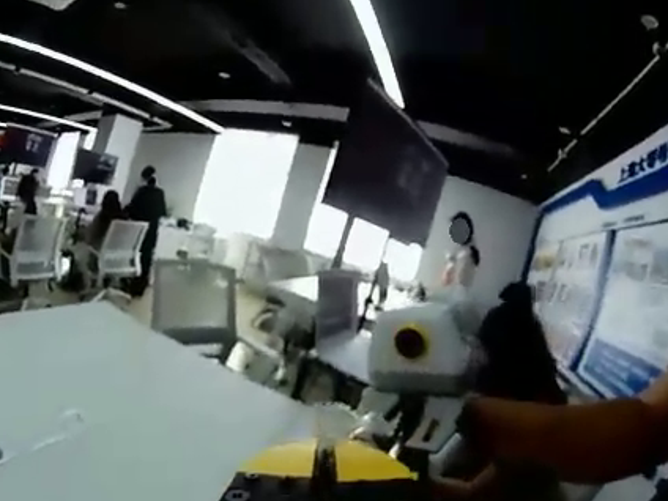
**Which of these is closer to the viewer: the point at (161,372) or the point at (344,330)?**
the point at (161,372)

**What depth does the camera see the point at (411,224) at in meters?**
around 1.10 meters

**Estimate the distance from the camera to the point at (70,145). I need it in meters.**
around 4.94 meters

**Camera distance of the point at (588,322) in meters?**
around 1.78 meters

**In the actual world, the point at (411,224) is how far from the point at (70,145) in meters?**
around 7.09 meters

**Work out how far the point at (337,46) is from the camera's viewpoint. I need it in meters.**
around 2.79 meters

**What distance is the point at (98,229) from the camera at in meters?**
around 2.58 meters

